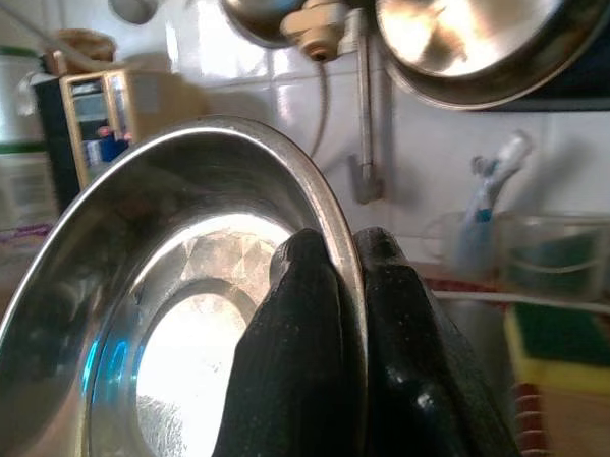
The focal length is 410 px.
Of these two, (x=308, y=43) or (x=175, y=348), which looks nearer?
(x=175, y=348)

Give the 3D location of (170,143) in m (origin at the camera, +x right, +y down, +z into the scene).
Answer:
(-0.045, -0.029, 0.138)

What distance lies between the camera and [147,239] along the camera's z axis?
176mm

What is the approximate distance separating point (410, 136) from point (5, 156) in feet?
2.16

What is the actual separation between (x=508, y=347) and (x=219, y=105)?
21.77 inches

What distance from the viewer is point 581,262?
417 mm

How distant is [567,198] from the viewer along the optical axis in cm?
50.4

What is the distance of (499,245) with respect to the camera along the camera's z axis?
0.47 metres

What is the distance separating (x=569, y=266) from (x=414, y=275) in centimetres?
42.6

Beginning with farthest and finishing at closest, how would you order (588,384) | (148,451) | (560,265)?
(560,265), (588,384), (148,451)

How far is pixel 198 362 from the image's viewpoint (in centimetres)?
14.9

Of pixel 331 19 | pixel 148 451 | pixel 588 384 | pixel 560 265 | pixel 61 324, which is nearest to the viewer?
pixel 148 451

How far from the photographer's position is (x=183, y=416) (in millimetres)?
144

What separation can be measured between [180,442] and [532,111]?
1.725ft

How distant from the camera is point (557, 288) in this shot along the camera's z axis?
427mm

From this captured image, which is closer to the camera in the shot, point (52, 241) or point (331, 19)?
point (52, 241)

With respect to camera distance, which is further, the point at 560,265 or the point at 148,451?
the point at 560,265

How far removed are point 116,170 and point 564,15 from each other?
438mm

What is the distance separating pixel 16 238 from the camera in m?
0.64

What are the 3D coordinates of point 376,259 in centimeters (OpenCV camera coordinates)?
(1.4, 0.6, 8.2)

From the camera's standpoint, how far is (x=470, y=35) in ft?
1.44

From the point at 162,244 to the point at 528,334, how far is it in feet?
1.03

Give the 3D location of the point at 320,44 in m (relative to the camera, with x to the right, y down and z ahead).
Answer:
(0.014, -0.175, 0.389)
